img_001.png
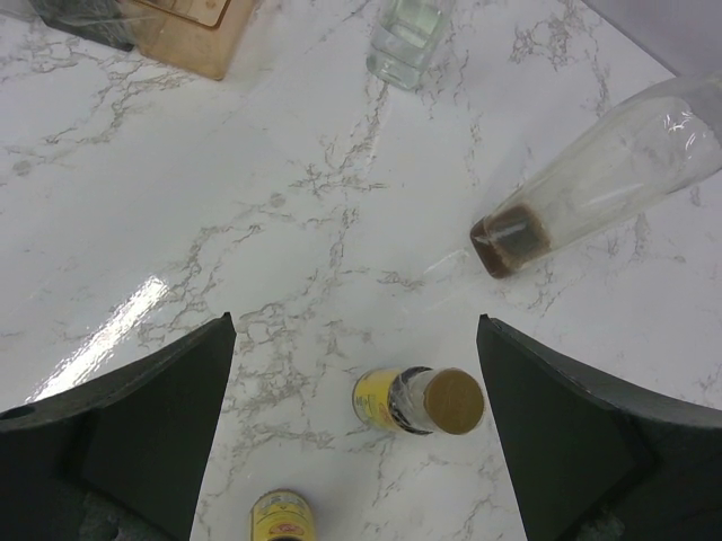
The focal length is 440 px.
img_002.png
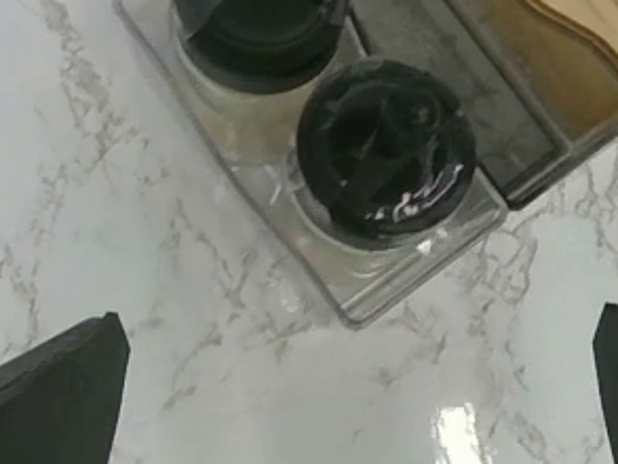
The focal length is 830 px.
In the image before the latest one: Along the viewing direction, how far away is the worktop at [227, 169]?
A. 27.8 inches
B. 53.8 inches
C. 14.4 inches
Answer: C.
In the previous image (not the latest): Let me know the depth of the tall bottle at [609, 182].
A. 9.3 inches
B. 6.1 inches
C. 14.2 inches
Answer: A.
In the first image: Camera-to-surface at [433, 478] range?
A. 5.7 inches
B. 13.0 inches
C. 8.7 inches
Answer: B.
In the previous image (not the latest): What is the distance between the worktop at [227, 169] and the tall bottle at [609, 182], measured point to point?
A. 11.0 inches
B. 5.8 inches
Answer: A.
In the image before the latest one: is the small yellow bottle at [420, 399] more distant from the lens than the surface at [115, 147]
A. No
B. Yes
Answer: A.
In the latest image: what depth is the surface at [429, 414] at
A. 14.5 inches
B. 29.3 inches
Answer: A.
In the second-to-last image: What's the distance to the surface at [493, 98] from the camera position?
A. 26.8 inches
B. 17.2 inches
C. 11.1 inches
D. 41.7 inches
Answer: B.
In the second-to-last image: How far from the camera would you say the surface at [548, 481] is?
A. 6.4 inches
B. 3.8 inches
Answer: B.
